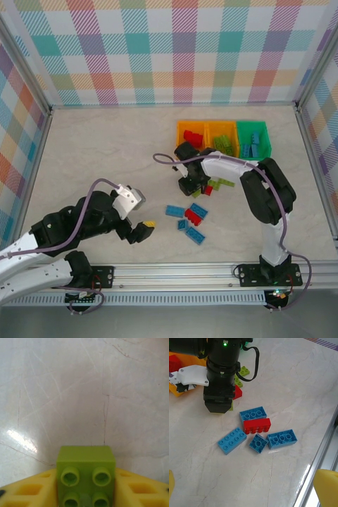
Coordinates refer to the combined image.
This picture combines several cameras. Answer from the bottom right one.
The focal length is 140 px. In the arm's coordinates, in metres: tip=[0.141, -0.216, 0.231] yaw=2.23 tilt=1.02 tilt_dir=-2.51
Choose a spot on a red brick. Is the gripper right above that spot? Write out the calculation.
Red brick: pixel (257, 425)
Where the gripper would land: (238, 500)
Error right in the picture ≈ 0.043 m
Error up in the picture ≈ 0.152 m
Picture right, in the arm's axes = (cos(yaw), sin(yaw)) = (cos(2.23), sin(2.23)) = (-0.612, 0.790)
Picture up, in the arm's axes = (-sin(yaw), cos(yaw)) = (-0.790, -0.612)
Move = error right * picture right + error up * picture up = 0.043 * (-0.612, 0.790) + 0.152 * (-0.790, -0.612) = (-0.146, -0.059) m
Goal = tip + move = (0.141, -0.216) + (-0.146, -0.059) = (-0.005, -0.275) m
Distance to move = sqrt((-0.146)^2 + (-0.059)^2) = 0.157 m
Lined up (within 0.02 m)? 0.157 >= 0.02, so no
